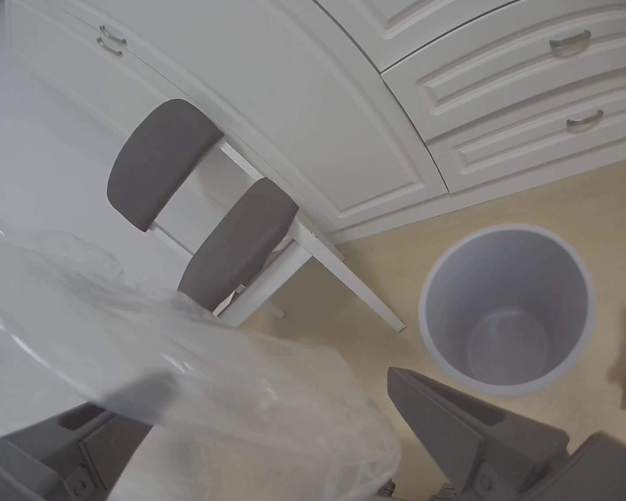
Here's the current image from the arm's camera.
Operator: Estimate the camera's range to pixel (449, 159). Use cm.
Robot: 52.1 cm.
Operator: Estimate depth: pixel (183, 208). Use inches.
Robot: 39.2 in.
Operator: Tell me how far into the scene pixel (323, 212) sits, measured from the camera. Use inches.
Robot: 31.7 in.
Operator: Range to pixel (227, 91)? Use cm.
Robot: 49.6 cm.
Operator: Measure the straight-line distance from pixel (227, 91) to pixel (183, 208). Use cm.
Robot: 67.9 cm.
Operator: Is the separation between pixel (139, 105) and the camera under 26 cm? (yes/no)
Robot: No.
